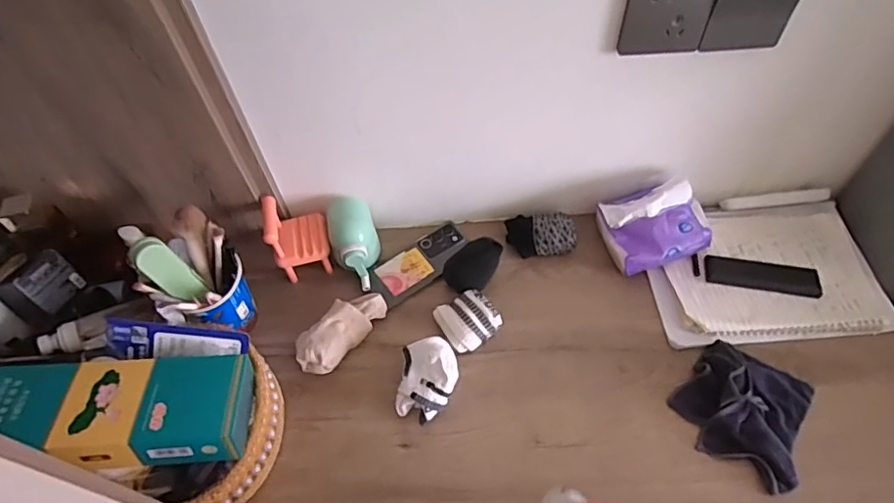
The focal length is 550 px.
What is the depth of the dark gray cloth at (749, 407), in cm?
64.1
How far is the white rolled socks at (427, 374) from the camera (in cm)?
66.8
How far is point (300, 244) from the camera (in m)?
0.724
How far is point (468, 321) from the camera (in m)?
0.699
